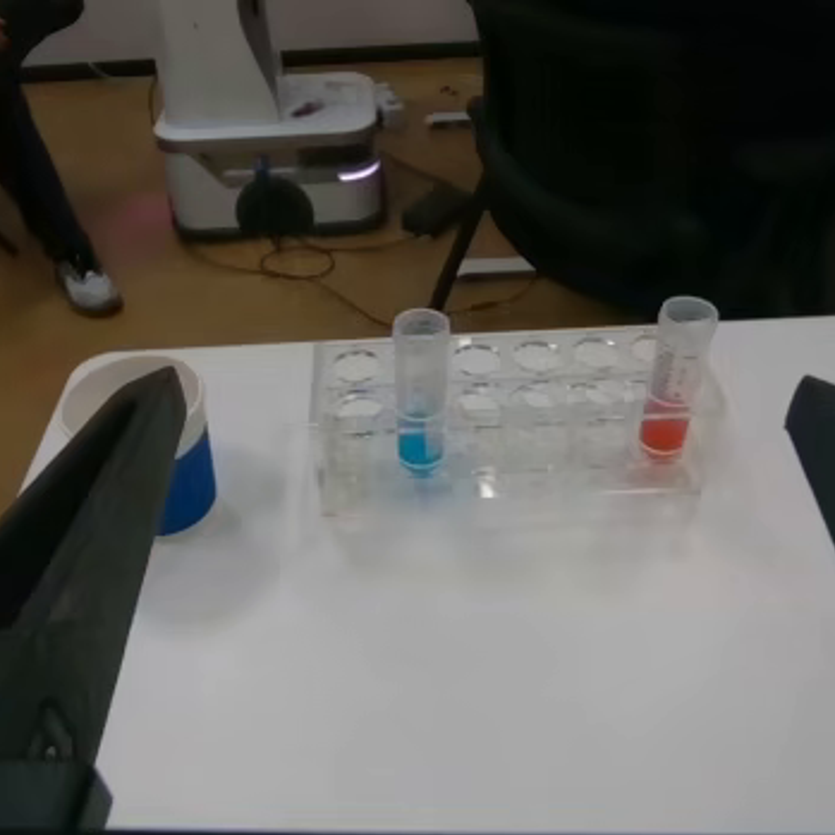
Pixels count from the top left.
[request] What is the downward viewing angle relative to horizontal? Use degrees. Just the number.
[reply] 44
